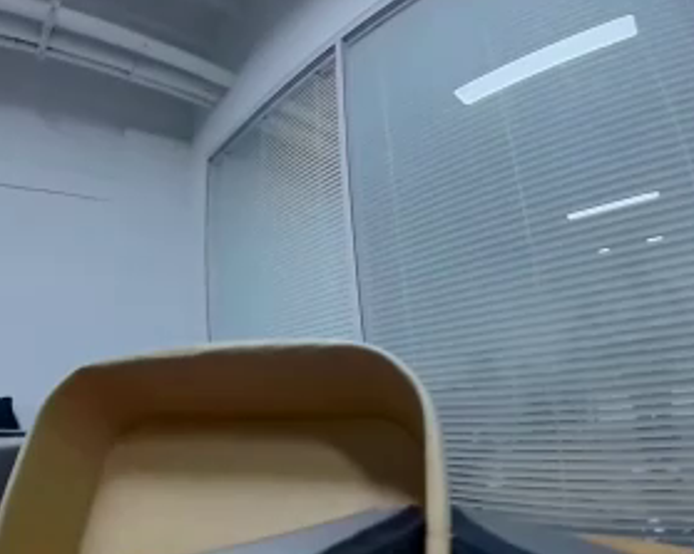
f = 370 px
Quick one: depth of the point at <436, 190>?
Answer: Roughly 1000 mm from the viewpoint.
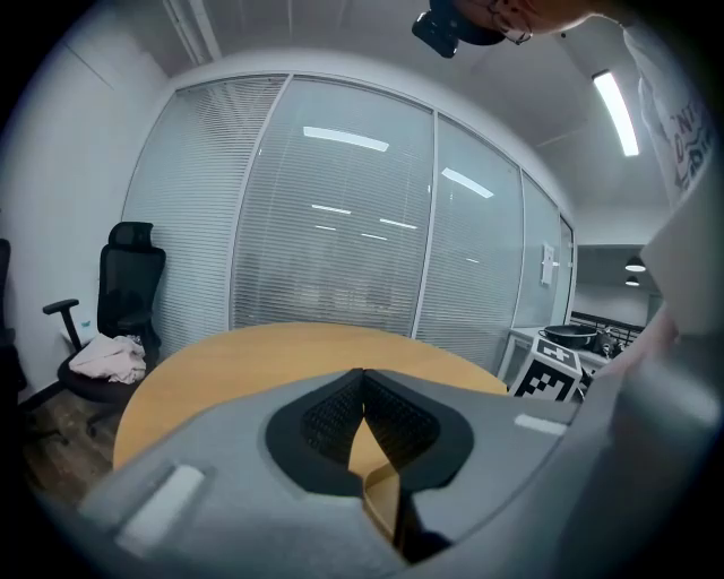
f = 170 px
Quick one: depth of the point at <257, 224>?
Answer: Roughly 790 mm from the viewpoint.
